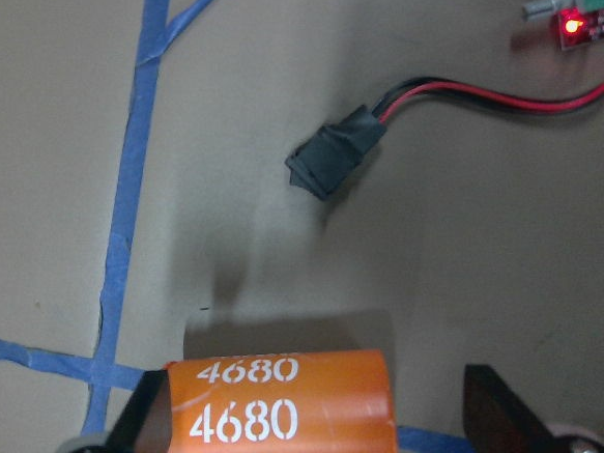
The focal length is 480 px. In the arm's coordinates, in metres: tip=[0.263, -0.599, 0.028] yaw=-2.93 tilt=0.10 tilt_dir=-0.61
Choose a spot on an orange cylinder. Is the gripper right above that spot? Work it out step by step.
Orange cylinder: pixel (288, 400)
Spot straight below the gripper: (312, 378)
Error right in the image ≈ -0.007 m
Error up in the image ≈ -0.006 m
Image right, in the arm's axes = (cos(yaw), sin(yaw)) = (cos(-2.93), sin(-2.93)) = (-0.978, -0.210)
Image up, in the arm's axes = (-sin(yaw), cos(yaw)) = (0.210, -0.978)
Move = error right × image right + error up × image up = -0.007 × (-0.978, -0.210) + (-0.006) × (0.210, -0.978) = (0.006, 0.007) m
Goal = tip + move = (0.263, -0.599) + (0.006, 0.007) = (0.269, -0.592) m
Length of the move = √(0.006² + 0.007²) = 0.009 m
Lined up (within 0.02 m)? 0.009 < 0.02, so yes
